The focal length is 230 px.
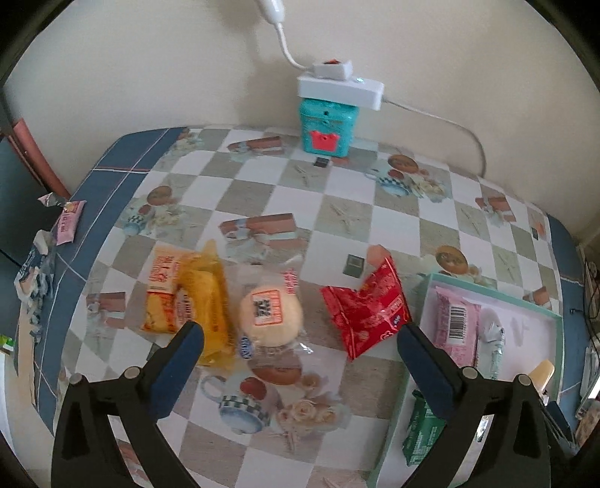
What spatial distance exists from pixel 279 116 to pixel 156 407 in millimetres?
429

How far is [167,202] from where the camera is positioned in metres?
0.30

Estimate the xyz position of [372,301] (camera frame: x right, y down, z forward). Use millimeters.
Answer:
(62, 37, 185)

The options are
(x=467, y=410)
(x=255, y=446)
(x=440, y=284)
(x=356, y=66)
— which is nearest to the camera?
(x=467, y=410)

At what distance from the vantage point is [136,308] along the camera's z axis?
22.9cm

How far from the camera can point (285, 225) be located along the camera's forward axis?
0.28 metres

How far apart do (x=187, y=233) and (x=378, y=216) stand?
0.818 feet

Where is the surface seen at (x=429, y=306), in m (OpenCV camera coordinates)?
(0.142, 0.052, 0.217)

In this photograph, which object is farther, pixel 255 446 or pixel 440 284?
pixel 440 284

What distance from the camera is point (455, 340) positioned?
6.71 inches

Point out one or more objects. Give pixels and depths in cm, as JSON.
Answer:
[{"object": "yellow cake packet", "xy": [188, 297], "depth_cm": 17.3}, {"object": "red foil pouch", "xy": [366, 306], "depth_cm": 18.4}]

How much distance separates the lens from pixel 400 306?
0.20 m

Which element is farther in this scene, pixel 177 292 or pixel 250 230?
pixel 250 230

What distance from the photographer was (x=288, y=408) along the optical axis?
0.18 m

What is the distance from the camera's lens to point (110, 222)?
0.29 metres

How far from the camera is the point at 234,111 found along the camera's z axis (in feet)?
1.19

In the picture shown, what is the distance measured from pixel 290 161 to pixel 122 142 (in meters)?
0.50

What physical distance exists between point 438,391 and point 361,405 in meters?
0.15
